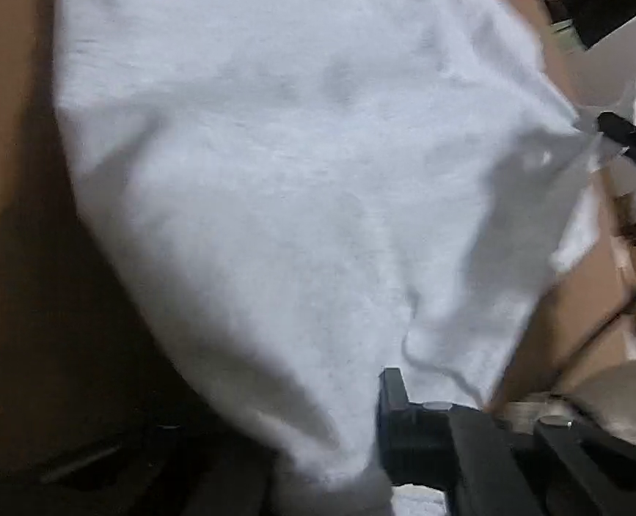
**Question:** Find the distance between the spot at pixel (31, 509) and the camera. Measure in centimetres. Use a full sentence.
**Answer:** Relative to the camera, the spot at pixel (31, 509) sits at a depth of 6.4 cm.

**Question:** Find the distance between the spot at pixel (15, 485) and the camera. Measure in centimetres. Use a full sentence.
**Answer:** Relative to the camera, the spot at pixel (15, 485) sits at a depth of 6.8 cm.

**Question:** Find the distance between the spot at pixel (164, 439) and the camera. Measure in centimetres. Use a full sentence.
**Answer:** Relative to the camera, the spot at pixel (164, 439) sits at a depth of 9.2 cm.

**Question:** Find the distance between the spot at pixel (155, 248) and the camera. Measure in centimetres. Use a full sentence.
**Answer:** Relative to the camera, the spot at pixel (155, 248) sits at a depth of 10.3 cm.

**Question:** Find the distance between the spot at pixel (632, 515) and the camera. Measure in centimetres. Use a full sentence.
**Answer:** Relative to the camera, the spot at pixel (632, 515) sits at a depth of 5.9 cm.

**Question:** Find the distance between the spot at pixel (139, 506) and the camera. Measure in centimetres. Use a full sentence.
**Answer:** Relative to the camera, the spot at pixel (139, 506) sits at a depth of 7.2 cm.

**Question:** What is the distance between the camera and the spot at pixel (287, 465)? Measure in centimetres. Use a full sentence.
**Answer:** The spot at pixel (287, 465) is at a depth of 9.0 cm.

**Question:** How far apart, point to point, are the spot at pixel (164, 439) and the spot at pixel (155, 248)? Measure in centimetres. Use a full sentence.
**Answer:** The 3D distance between the spot at pixel (164, 439) and the spot at pixel (155, 248) comes to 3.6 cm.

